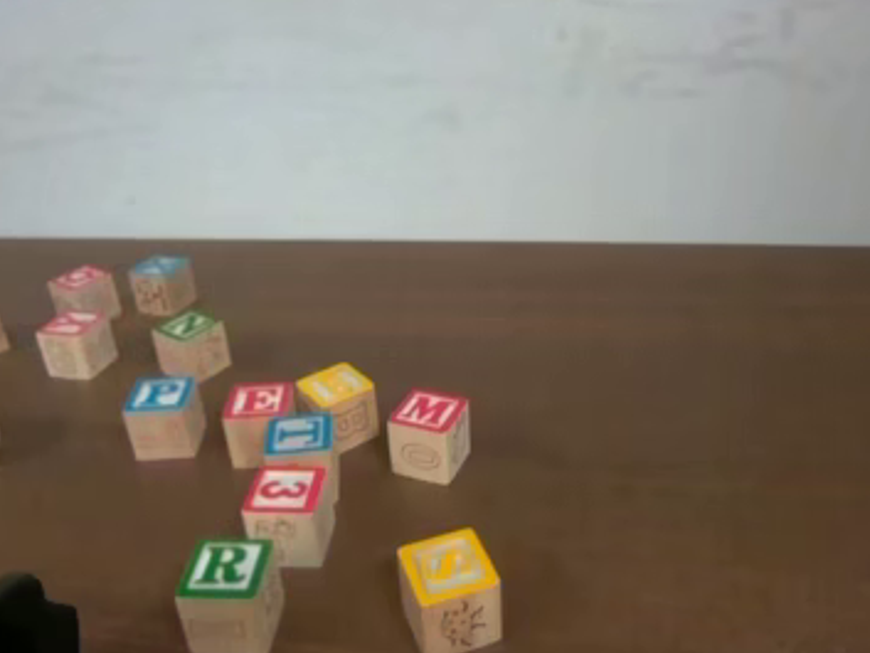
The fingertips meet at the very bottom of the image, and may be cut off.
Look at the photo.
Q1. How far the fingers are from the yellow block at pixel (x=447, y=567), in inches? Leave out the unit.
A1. 8.0

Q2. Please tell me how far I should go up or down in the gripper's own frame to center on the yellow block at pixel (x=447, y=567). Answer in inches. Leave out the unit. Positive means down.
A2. 5.1

